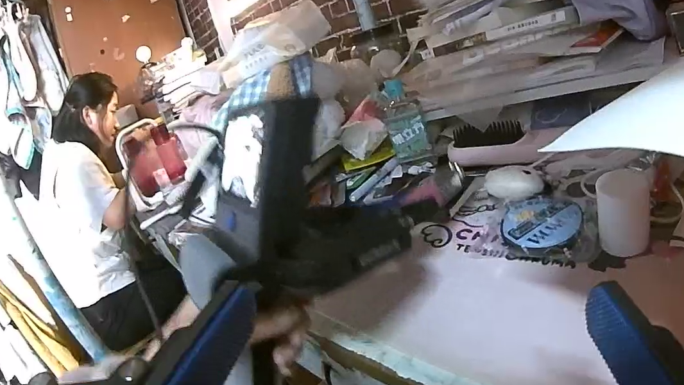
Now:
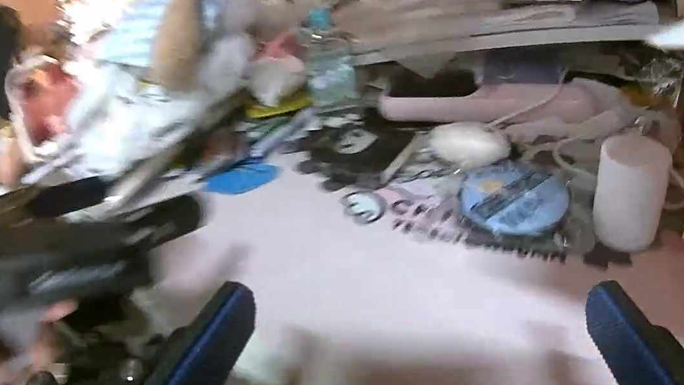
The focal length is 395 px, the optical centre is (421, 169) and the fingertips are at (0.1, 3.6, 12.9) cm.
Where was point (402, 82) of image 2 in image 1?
[463, 134]
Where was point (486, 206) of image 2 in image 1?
[518, 230]
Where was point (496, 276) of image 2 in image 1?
[526, 281]
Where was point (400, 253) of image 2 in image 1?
[460, 268]
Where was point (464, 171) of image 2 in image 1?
[507, 205]
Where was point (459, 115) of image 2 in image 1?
[509, 158]
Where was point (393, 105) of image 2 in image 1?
[458, 154]
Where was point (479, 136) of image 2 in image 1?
[518, 178]
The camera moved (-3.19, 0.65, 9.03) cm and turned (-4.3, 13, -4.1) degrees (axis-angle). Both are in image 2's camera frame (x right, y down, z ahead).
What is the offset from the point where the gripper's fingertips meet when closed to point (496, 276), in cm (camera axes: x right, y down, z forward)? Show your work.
Match in image 1: (526, 281)
Lens distortion: small
Corrected for the turn = (526, 281) rotated by (4.3, -13, 4.1) degrees = (426, 250)
Disparity in x = 426 - 496 = -70 px
Pixels from centre = 426 - 421 = 5 px
Depth = (focal length * move right - pixels from centre * move ahead) / disparity = (395 * (-3.19) - 5 * 9.03) / (-70) = (-1260.05 - 45.15) / (-70) = -1305.2 / (-70) = 18.6 cm
Right of the camera ≈ 3.7 cm
Down from the camera ≈ 5.3 cm
From the fingertips = (right, down, depth) - fingertips = (3.7, 5.3, 18.6) - (0.1, 3.6, 12.9) = (3.6, 1.7, 5.7) cm
Between the fingers? no
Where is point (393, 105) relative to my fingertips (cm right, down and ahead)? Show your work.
Match in image 1: (458, 154)
Lens distortion: small
Corrected for the turn = (458, 154) rotated by (4.3, -13, 4.1) degrees = (370, 123)
Disparity in x = 370 - 393 = -23 px
Pixels from centre = 370 - 421 = -51 px
Depth = (focal length * move right - pixels from centre * move ahead) / disparity = (395 * (-3.19) - (-51) * 9.03) / (-23) = (-1260.05 - (-460.53)) / (-23) = -799.52 / (-23) = 34.8 cm
Right of the camera = (x - centre x) * depth / focal length = (393 - 421) * 34.8 / 395 = -2.5 cm
Down from the camera = (y - centre y) * depth / focal length = (105 - 169) * 34.8 / 395 = -5.6 cm
From the fingertips = (right, down, depth) - fingertips = (-2.5, -5.6, 34.8) - (0.1, 3.6, 12.9) = (-2.6, -9.2, 21.9) cm
Between the fingers? no
